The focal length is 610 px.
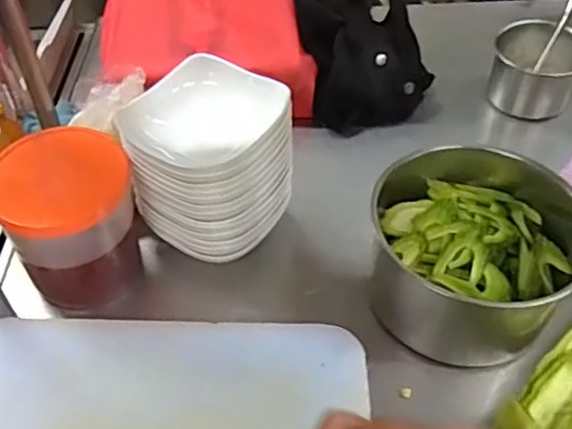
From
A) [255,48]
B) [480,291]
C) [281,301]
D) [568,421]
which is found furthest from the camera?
[255,48]

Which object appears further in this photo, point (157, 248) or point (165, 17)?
point (165, 17)

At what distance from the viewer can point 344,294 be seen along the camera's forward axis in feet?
2.274

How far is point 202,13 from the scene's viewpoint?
863 millimetres

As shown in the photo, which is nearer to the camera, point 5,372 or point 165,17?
point 5,372

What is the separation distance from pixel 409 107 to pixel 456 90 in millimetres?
213

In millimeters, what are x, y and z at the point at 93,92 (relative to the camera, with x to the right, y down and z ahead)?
(-233, -148, 719)

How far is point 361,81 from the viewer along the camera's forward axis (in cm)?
83.7

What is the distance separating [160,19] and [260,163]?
0.361 m

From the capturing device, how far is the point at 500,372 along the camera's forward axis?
0.631 meters

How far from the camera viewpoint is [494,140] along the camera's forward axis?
91.3 centimetres

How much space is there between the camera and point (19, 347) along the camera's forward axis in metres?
0.591

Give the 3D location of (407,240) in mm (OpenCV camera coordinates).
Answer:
(122, 27, 640)

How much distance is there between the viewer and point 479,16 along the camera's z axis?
103.3 cm

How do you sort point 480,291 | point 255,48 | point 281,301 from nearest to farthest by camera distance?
point 480,291, point 281,301, point 255,48

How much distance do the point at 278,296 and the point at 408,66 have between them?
0.384 meters

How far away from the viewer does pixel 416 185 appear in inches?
26.60

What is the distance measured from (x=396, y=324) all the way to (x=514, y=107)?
40.5 centimetres

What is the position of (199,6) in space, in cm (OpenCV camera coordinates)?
(-12.5, -29.8, 86.4)

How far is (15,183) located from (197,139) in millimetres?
181

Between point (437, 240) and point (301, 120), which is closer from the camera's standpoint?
point (437, 240)

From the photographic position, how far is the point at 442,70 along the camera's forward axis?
1041 millimetres

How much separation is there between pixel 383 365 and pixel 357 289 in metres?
0.091
